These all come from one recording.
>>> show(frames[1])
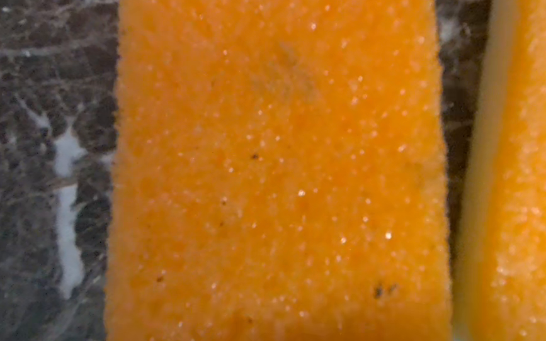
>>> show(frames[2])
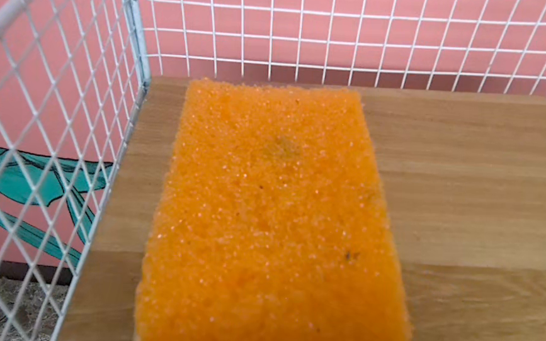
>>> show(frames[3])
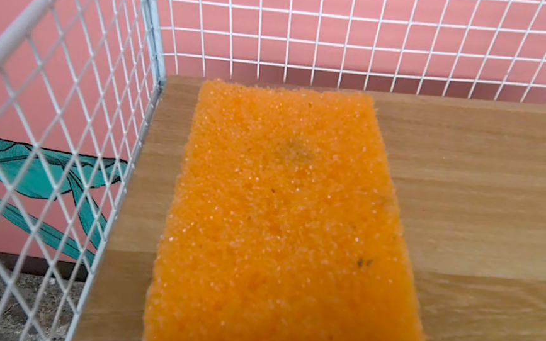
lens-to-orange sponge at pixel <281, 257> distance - 11 centimetres.
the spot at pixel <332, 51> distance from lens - 38 centimetres.
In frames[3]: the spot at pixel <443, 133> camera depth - 19 centimetres.
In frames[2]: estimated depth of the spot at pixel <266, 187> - 13 centimetres.
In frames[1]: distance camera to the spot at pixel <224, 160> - 8 centimetres.
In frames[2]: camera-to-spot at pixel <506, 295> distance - 13 centimetres.
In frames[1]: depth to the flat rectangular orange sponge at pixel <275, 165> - 8 centimetres.
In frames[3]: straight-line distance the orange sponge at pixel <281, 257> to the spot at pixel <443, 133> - 11 centimetres.
